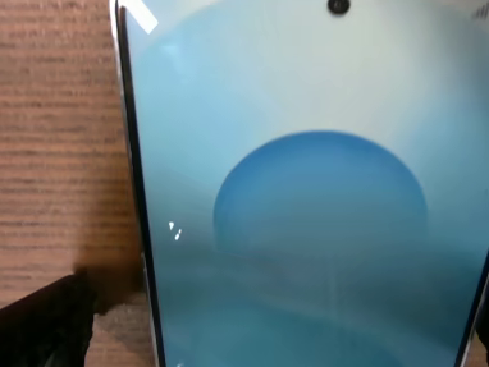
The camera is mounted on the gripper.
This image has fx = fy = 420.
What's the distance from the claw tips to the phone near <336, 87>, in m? Something like 0.052 m.
